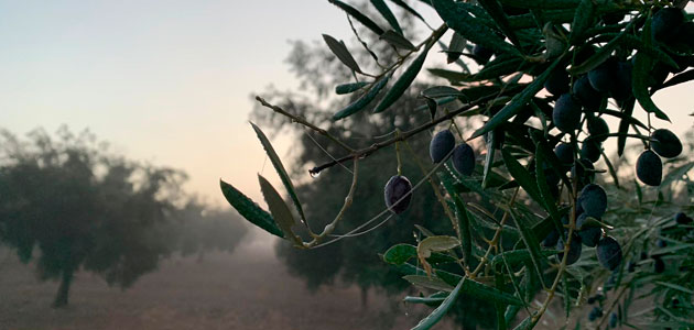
Input: Which of the spot at column 443, row 144 and the narrow green leaf at column 644, row 76 is at the front, depth-wise? Return JSON.
Output: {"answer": "narrow green leaf at column 644, row 76"}
Input: Need depth of the small unripe olive at column 398, row 194 from the camera. (in m) Return JSON.
Output: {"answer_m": 0.447}
Input: The spot at column 445, row 153 and the spot at column 662, row 34: which one is nearer to the camera? Return JSON.
Output: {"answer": "spot at column 662, row 34"}
Input: Checking: how far is the spot at column 443, row 144 from the small unripe olive at column 398, row 194, in m? Return JSON.
Output: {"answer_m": 0.050}
Input: Guess how far the spot at column 596, row 234 is from the lens. (in m) Return JSON.
Output: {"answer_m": 0.474}
Input: Straight-line distance, the spot at column 445, row 153 to the narrow green leaf at column 644, row 76, in m? Return JSON.
Output: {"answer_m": 0.122}
